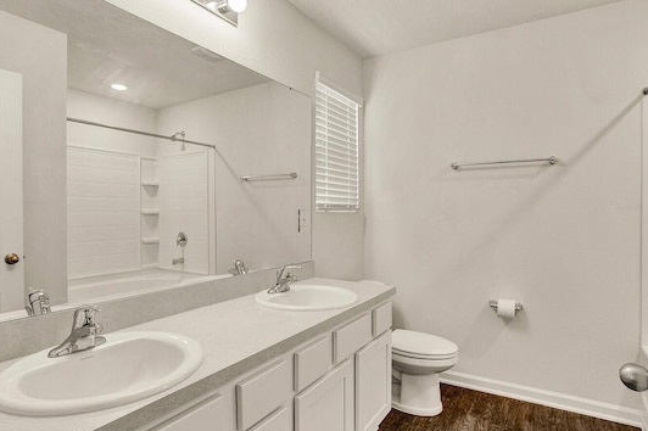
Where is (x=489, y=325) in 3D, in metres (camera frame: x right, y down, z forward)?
(1.11, 0.74, 2.54)

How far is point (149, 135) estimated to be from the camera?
5.00ft

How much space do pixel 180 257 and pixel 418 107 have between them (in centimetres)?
199

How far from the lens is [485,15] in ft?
7.69

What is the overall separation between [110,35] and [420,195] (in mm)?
2077

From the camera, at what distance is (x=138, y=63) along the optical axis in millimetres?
1516

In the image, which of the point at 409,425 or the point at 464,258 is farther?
the point at 464,258

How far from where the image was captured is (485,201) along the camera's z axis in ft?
8.36

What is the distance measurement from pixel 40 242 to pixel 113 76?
65 centimetres

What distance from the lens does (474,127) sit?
8.47ft

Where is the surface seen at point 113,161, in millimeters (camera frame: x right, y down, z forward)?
(-763, -197, 1419)

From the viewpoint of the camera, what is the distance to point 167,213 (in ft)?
5.22

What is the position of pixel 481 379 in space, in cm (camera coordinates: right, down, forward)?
(107, 111, 255)

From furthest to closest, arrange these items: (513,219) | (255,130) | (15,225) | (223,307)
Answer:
(513,219), (255,130), (223,307), (15,225)

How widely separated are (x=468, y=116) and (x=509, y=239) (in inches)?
34.5

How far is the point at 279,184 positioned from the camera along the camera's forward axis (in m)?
2.18

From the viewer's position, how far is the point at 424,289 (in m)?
2.77

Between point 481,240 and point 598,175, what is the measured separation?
77 cm

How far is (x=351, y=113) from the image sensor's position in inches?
114

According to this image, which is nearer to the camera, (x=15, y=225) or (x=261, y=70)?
(x=15, y=225)

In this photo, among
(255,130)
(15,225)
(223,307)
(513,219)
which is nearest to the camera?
(15,225)

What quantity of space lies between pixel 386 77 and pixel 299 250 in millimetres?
1547

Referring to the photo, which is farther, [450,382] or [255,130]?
[450,382]
